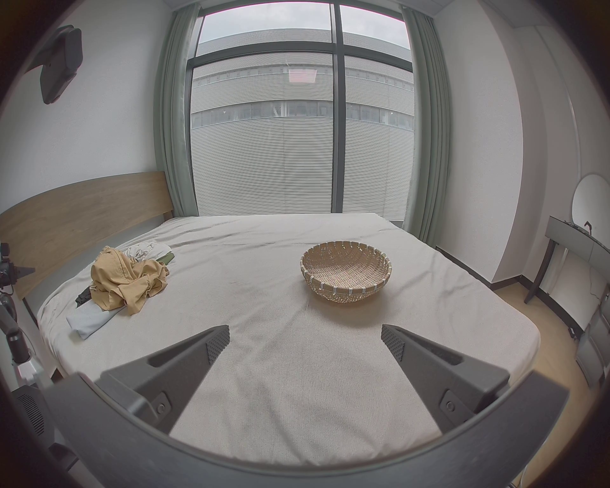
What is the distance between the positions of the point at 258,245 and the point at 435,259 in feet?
2.756

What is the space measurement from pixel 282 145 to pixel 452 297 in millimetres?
1580

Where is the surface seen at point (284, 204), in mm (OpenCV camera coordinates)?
(-195, -384, 1548)

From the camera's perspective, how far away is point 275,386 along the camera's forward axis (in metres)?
0.226

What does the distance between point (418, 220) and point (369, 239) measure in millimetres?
963

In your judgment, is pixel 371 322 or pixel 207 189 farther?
pixel 207 189

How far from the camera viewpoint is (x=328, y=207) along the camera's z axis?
5.253ft

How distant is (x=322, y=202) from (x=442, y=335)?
56.76 inches

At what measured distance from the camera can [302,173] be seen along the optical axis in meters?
1.458

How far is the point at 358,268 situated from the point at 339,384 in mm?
397

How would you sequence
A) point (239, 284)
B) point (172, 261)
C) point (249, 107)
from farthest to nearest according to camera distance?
point (249, 107) → point (172, 261) → point (239, 284)

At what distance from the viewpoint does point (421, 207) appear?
136.0cm

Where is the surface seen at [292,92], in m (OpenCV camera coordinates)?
(-0.106, -1.374, 1.159)

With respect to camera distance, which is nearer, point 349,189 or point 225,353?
point 225,353

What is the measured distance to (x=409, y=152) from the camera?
1.285 meters

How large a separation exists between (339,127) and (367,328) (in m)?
1.469

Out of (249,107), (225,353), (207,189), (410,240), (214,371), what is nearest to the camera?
(214,371)

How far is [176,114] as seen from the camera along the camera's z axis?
0.959 m

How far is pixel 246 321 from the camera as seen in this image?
36.4 cm

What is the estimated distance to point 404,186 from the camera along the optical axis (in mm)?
1417

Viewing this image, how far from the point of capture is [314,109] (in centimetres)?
123.4

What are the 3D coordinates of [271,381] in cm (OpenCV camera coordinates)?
(-5.8, 24.1, 23.5)

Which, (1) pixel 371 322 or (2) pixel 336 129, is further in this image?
(2) pixel 336 129
